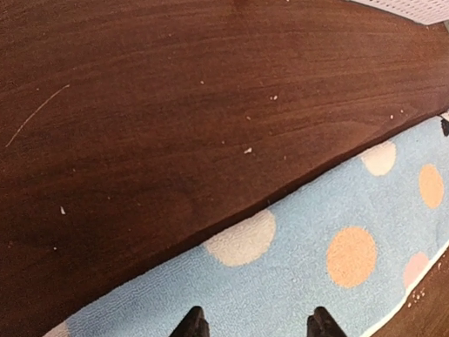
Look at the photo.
[request] Looking at the image, are the gripper's fingertips to the left or to the right of the blue towel at (347, 245)?
[reply] left
[request] Would the gripper's fingertips be past the blue towel at (347, 245) after a 0.19 meters push forward?
[reply] yep
